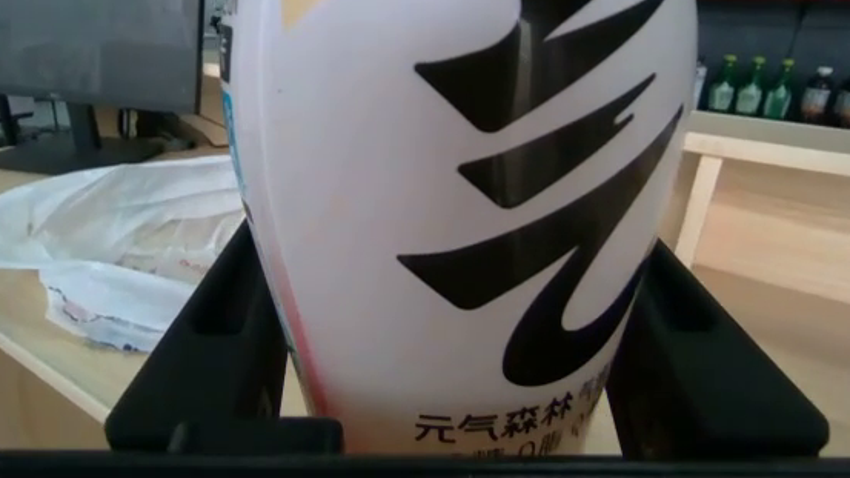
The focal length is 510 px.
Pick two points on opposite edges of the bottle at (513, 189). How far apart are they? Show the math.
True size ~ 5.9 cm
Edge pixels: (240, 189), (667, 189)
Size in pixels = 667 - 240 = 427 px
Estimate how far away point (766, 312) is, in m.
0.507
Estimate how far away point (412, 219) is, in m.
0.060
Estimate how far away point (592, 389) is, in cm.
8.3
